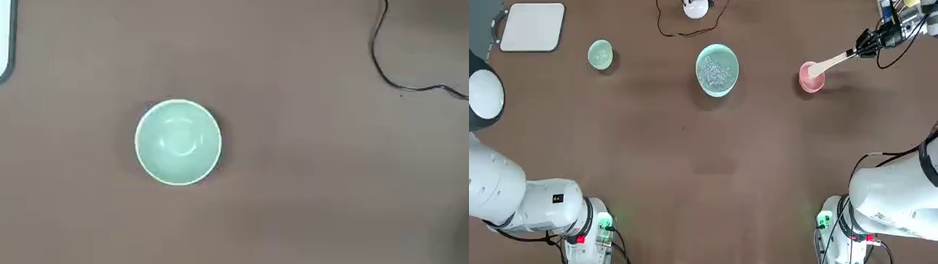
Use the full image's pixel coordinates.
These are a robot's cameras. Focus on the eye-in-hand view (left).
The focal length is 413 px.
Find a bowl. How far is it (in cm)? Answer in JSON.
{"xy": [177, 143], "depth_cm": 62.3}
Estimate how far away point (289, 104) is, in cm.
62.3
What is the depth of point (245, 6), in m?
0.604
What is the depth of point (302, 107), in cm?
62.3
